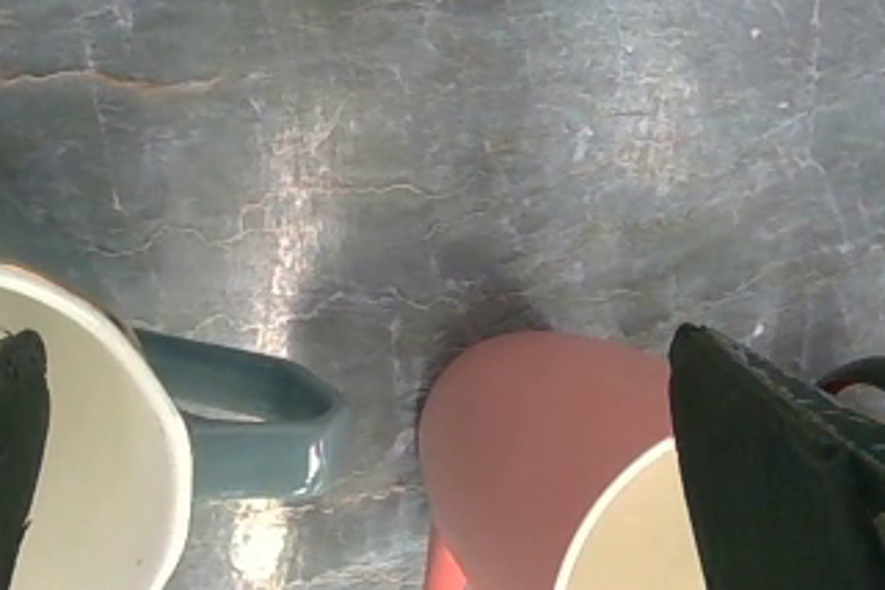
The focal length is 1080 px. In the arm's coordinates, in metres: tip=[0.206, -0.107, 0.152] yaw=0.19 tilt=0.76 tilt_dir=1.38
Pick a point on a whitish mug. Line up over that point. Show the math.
Whitish mug: pixel (95, 497)
Where the gripper would land: (173, 213)
Offset right in the image ≈ -0.032 m
Offset up in the image ≈ -0.038 m
Image right, in the arm's axes = (cos(yaw), sin(yaw)) = (cos(0.19), sin(0.19)) = (0.982, 0.189)
Image up, in the arm's axes = (-sin(yaw), cos(yaw)) = (-0.189, 0.982)
Move = offset right × image right + offset up × image up = -0.032 × (0.982, 0.189) + (-0.038) × (-0.189, 0.982) = (-0.024, -0.043) m
Target = tip + move = (0.206, -0.107) + (-0.024, -0.043) = (0.182, -0.150) m
Length of the move = √((-0.024)² + (-0.043)²) = 0.049 m
Lined up already (within 0.02 m)? 0.049 ≥ 0.02, so no
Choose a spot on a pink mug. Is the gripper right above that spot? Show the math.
Pink mug: pixel (588, 511)
Where the gripper would land: (173, 213)
Offset right in the image ≈ 0.065 m
Offset up in the image ≈ -0.051 m
Image right, in the arm's axes = (cos(yaw), sin(yaw)) = (cos(0.19), sin(0.19)) = (0.982, 0.189)
Image up, in the arm's axes = (-sin(yaw), cos(yaw)) = (-0.189, 0.982)
Move = offset right × image right + offset up × image up = 0.065 × (0.982, 0.189) + (-0.051) × (-0.189, 0.982) = (0.073, -0.038) m
Target = tip + move = (0.206, -0.107) + (0.073, -0.038) = (0.279, -0.145) m
Length of the move = √(0.073² + (-0.038)²) = 0.082 m
Lined up (within 0.02 m)? 0.082 ≥ 0.02, so no
